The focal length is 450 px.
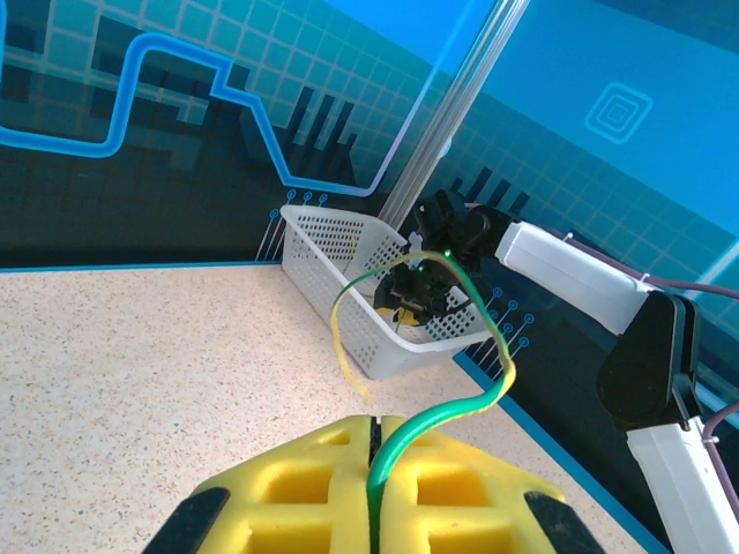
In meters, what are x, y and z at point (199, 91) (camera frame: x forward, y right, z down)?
(0.541, -0.206, -0.224)

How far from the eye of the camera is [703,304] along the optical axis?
0.623m

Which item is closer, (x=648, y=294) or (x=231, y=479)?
(x=231, y=479)

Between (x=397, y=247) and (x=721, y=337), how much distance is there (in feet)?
1.714

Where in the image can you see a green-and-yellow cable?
[460,406]

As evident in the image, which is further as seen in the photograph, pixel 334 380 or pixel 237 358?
pixel 334 380

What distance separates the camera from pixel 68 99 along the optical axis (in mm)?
458

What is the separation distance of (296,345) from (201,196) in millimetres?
250

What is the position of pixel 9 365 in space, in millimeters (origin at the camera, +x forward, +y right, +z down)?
(413, -334, 83)

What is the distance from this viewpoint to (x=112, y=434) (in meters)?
0.405

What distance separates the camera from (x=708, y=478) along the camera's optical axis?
0.384 metres

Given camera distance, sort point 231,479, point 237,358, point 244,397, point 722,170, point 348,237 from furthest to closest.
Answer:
point 348,237, point 722,170, point 237,358, point 244,397, point 231,479

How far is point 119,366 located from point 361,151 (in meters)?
0.516

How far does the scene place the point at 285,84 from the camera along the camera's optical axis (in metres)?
0.611

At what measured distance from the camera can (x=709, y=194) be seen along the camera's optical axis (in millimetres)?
616

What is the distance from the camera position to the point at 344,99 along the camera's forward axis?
69.5 centimetres

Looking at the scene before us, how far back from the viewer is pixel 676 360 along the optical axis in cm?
39.8

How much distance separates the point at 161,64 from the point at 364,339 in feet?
1.364
